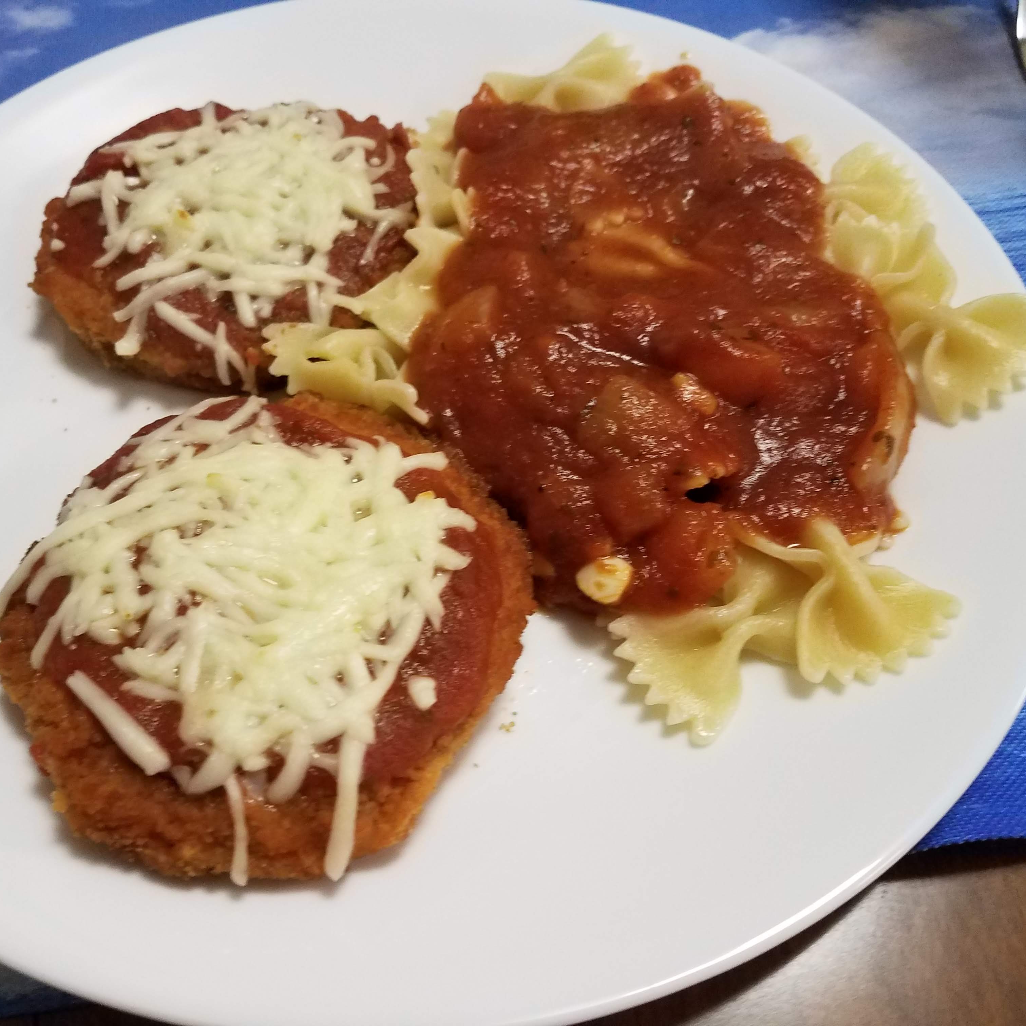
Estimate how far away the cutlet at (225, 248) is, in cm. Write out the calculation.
Edges: (38, 250), (414, 250)
Physical span ≈ 8.8 cm
Apparent span = 414 - 38 = 376 px
Focal length ≈ 1030 px
Depth = focal length · physical span / apparent span = 1030 · 8.8 / 376 = 24.1 cm
